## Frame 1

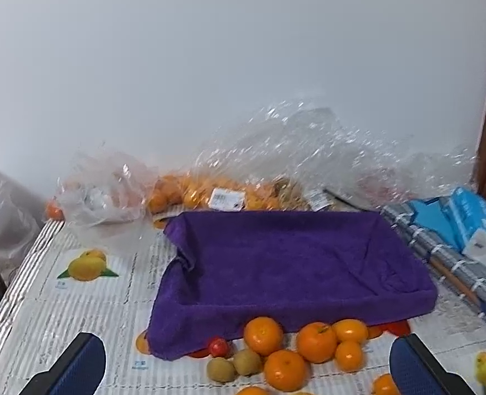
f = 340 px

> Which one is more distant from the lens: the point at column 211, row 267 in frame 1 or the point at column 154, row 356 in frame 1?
The point at column 211, row 267 in frame 1
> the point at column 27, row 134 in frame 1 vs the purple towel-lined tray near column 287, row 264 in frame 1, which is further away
The point at column 27, row 134 in frame 1
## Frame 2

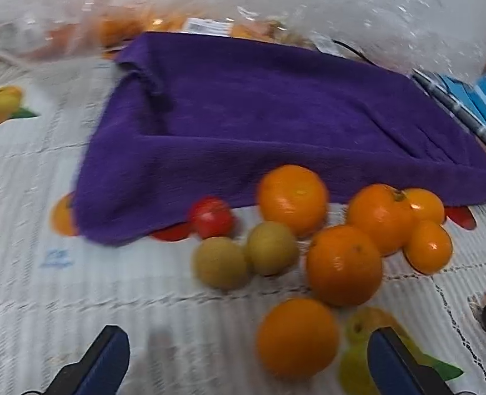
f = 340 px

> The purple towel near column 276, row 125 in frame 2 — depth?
0.275 metres
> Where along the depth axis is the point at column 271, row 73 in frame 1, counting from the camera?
0.611 metres
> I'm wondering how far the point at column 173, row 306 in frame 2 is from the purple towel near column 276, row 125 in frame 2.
0.177 metres
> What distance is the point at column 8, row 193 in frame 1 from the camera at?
0.532 metres
